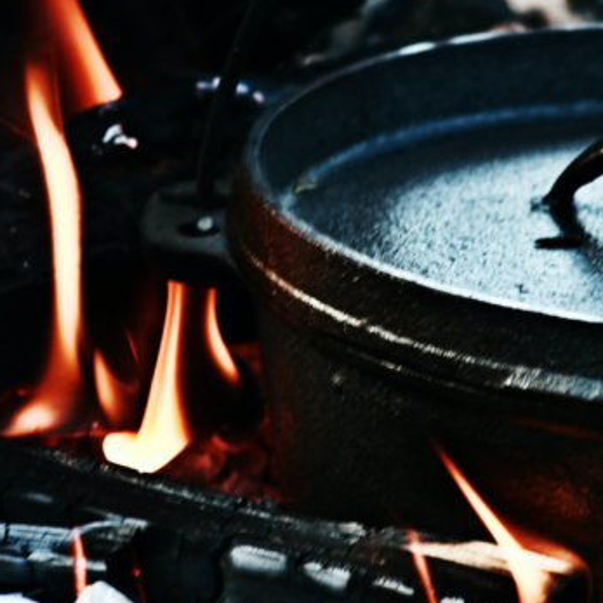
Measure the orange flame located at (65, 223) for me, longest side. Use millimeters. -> 120 mm
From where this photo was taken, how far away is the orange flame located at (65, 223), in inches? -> 26.0 in
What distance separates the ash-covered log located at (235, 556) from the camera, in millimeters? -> 549 mm
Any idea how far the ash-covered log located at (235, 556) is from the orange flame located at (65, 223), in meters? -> 0.155 m
